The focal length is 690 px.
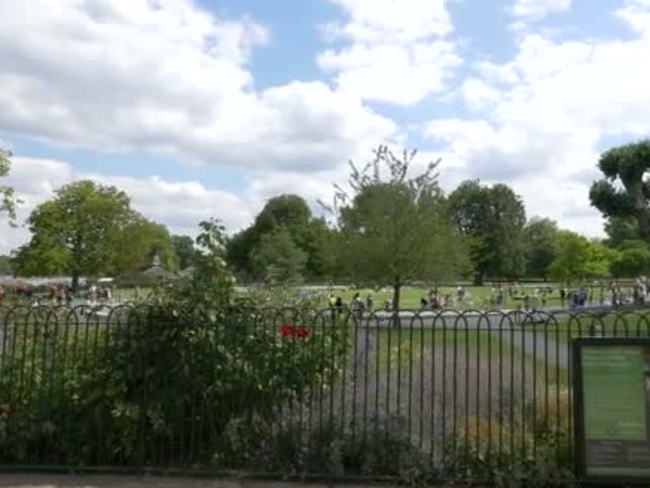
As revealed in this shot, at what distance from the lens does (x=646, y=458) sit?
6.25 metres

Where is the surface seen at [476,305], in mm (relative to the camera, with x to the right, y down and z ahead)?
(10119, 4116, 45537)

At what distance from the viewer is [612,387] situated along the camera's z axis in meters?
6.39

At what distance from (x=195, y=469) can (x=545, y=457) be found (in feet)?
11.2

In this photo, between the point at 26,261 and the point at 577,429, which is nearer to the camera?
the point at 577,429

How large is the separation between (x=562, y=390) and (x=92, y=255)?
188 feet

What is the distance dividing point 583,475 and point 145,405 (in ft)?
14.1

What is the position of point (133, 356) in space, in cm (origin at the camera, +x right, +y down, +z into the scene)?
(-196, 115, 710)

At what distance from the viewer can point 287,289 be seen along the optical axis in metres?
10.3

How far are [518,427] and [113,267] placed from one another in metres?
59.0

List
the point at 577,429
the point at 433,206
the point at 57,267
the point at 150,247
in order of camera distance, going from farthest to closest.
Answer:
the point at 150,247, the point at 57,267, the point at 433,206, the point at 577,429

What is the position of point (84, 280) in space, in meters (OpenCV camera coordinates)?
(-25.06, 3.80, 72.52)

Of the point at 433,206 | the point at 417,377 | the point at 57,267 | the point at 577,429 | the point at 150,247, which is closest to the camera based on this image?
the point at 577,429

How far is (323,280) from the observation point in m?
34.4

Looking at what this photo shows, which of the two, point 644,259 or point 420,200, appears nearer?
point 420,200

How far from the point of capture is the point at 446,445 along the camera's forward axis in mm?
6733

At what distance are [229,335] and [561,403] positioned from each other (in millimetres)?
3567

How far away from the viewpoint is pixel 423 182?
28.9 m

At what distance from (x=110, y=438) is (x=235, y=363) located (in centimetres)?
144

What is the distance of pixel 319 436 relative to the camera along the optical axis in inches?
272

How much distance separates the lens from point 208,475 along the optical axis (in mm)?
6833

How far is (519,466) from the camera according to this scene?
21.4 ft
